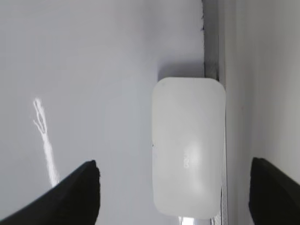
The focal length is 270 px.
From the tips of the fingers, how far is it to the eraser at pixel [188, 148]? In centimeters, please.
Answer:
12.1 cm.
